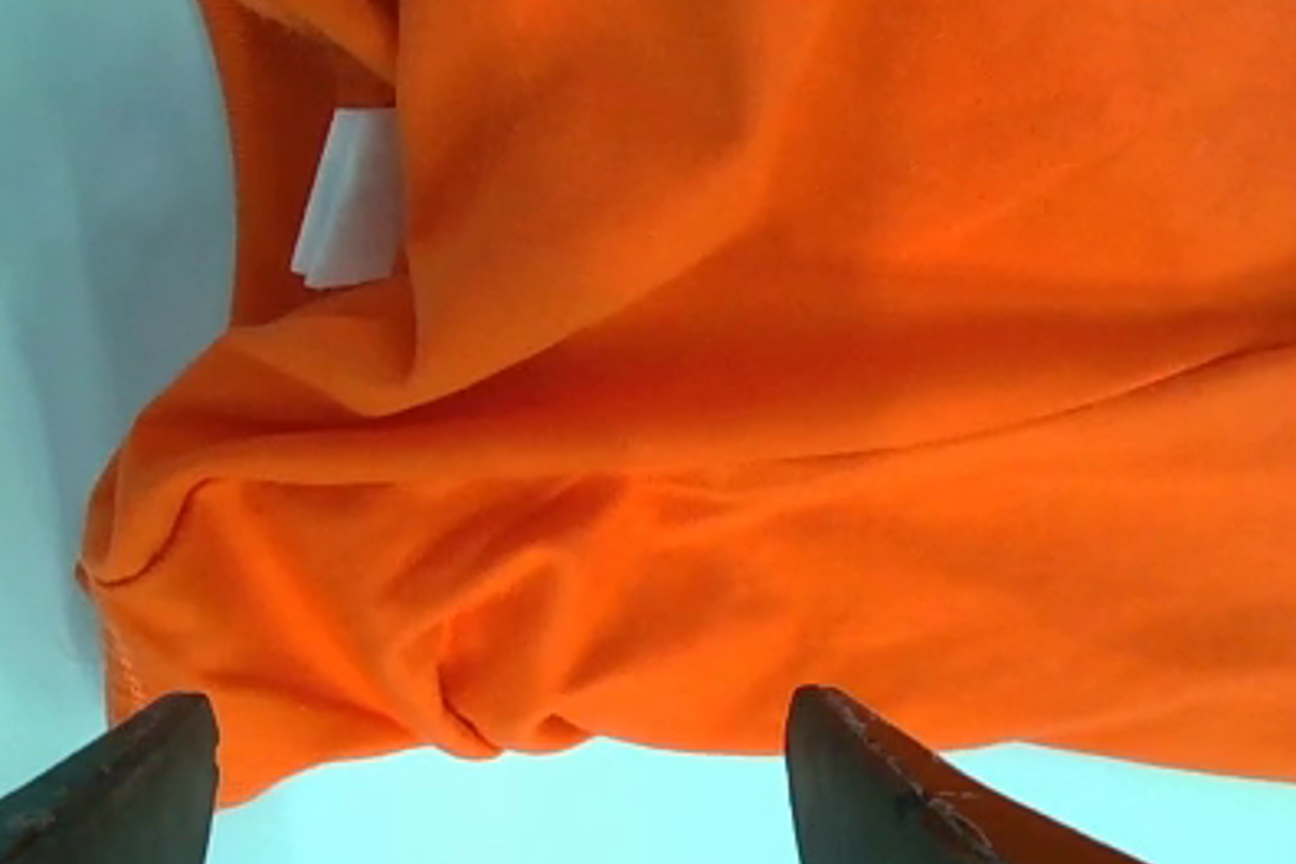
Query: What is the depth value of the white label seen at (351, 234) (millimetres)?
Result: 188mm
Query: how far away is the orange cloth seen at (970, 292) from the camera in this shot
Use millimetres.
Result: 191mm
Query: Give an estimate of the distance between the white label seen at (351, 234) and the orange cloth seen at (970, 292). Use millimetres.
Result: 92mm
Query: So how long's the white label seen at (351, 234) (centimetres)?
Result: 2.6cm
